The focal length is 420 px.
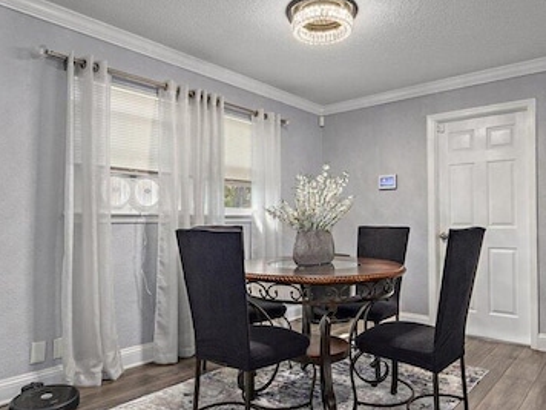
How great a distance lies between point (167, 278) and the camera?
3.27 m

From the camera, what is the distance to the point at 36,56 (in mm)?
2790

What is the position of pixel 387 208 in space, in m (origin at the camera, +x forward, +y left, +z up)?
(4.43, -1.24, -0.04)

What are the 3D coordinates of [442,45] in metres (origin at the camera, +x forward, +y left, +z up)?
(3.26, -1.33, 1.24)

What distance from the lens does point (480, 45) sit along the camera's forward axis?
3239 mm

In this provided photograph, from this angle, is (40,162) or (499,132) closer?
(40,162)

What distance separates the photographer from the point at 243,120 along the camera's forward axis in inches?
161

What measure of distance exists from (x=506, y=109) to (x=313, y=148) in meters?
2.04

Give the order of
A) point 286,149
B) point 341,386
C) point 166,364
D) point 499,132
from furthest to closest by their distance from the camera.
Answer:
point 286,149
point 499,132
point 166,364
point 341,386

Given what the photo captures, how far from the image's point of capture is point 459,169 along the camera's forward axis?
4.00 metres

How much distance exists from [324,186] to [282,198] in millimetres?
1875

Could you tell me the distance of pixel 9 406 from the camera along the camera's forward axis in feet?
7.84

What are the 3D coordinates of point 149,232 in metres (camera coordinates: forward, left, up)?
(3.33, 0.95, -0.22)

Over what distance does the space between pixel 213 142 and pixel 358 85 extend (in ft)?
5.33

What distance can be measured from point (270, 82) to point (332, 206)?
209 cm

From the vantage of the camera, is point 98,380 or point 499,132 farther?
point 499,132

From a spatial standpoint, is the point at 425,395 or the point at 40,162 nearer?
the point at 425,395

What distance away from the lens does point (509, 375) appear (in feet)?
9.16

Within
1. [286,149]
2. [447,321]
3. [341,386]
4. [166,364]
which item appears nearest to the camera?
[447,321]

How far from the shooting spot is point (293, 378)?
284 cm

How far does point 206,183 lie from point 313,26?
4.93ft

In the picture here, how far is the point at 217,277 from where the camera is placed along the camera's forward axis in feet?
6.28

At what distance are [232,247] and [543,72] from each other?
3.25m
